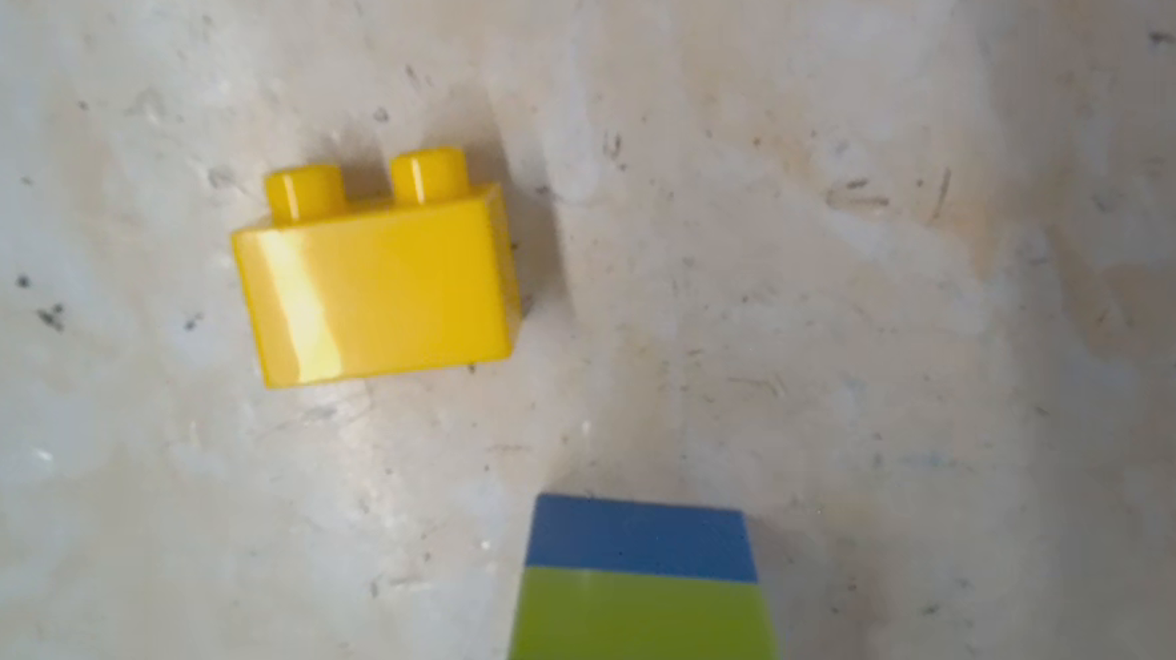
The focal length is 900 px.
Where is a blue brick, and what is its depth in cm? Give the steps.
Position in the image: (623, 538)
Endpoints: (531, 529), (750, 546)
Size in pixels = sqrt((750 - 531)^2 + (546 - 529)^2) = 220 px
True size ≈ 3.0 cm
Depth = focal length * true size / size in pixels = 900 * 3.0 / 220 = 12.3 cm
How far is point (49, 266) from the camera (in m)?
0.122
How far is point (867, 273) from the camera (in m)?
0.124
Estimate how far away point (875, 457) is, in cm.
13.2
